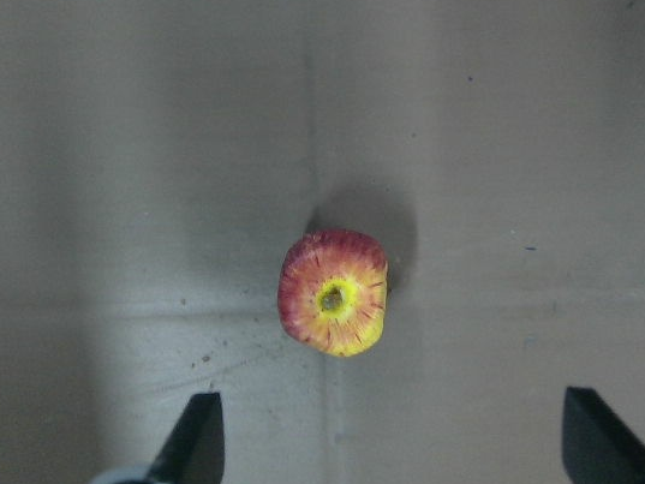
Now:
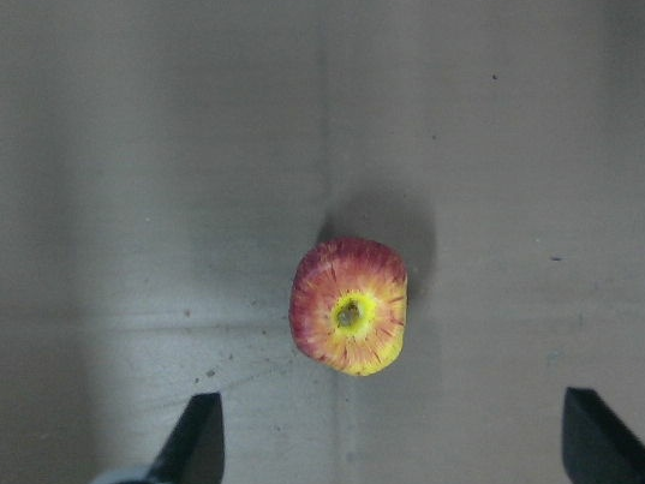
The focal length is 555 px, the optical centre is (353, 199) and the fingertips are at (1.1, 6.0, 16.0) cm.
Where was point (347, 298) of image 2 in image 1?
[330, 283]
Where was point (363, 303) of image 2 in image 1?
[345, 288]
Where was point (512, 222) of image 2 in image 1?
[488, 214]
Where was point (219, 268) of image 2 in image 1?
[212, 259]
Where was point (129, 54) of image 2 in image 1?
[127, 59]
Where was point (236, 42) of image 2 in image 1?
[227, 48]
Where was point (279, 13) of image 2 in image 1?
[268, 21]
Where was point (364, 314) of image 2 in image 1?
[346, 298]
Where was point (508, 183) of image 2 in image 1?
[484, 177]
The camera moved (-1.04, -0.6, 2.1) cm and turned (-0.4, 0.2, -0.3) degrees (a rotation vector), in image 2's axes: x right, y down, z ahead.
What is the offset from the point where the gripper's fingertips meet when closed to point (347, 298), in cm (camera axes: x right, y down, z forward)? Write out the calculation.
Match in image 1: (330, 283)
Lens distortion: small
Without the rotation = (330, 283) rotated by (0.4, -0.2, 0.3) degrees = (328, 279)
Parallax in x = 328 - 347 = -19 px
Pixels from centre = 328 - 353 = -25 px
Depth = (focal length * move right - pixels from centre * move ahead) / parallax = (555 * (-1.04) - (-25) * 2.1) / (-19) = (-577.2 - (-52.5)) / (-19) = -524.7 / (-19) = 27.6 cm
Right of the camera = (x - centre x) * depth / focal length = (347 - 353) * 27.6 / 555 = -0.3 cm
Down from the camera = (y - centre y) * depth / focal length = (298 - 199) * 27.6 / 555 = 4.9 cm
From the fingertips = (right, down, depth) - fingertips = (-0.3, 4.9, 27.6) - (1.1, 6.0, 16.0) = (-1.4, -1.1, 11.6) cm
Would the fingertips close on that exact spot? no
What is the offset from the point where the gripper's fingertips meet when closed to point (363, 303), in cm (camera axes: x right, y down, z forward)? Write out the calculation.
Match in image 1: (345, 288)
Lens distortion: small
Without the rotation = (345, 288) rotated by (0.4, -0.2, 0.3) degrees = (343, 284)
Parallax in x = 343 - 363 = -20 px
Pixels from centre = 343 - 353 = -10 px
Depth = (focal length * move right - pixels from centre * move ahead) / parallax = (555 * (-1.04) - (-10) * 2.1) / (-20) = (-577.2 - (-21)) / (-20) = -556.2 / (-20) = 27.8 cm
Right of the camera = (x - centre x) * depth / focal length = (363 - 353) * 27.8 / 555 = 0.5 cm
Down from the camera = (y - centre y) * depth / focal length = (303 - 199) * 27.8 / 555 = 5.2 cm
From the fingertips = (right, down, depth) - fingertips = (0.5, 5.2, 27.8) - (1.1, 6.0, 16.0) = (-0.6, -0.8, 11.8) cm
Would the fingertips close on that exact spot? no
